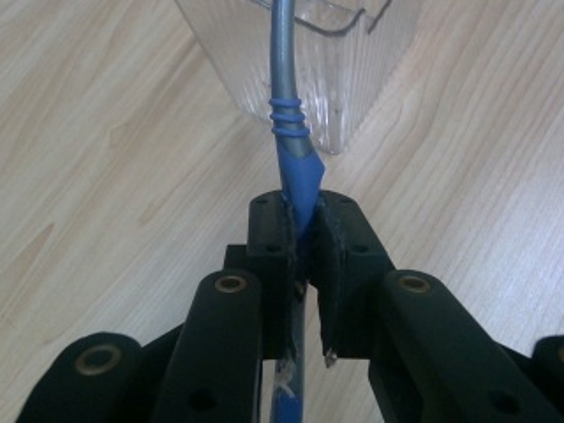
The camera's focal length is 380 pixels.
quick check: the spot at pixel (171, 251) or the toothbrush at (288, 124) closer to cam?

the toothbrush at (288, 124)

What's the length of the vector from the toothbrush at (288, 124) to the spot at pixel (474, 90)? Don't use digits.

eighteen centimetres

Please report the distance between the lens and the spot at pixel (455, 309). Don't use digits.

seven centimetres

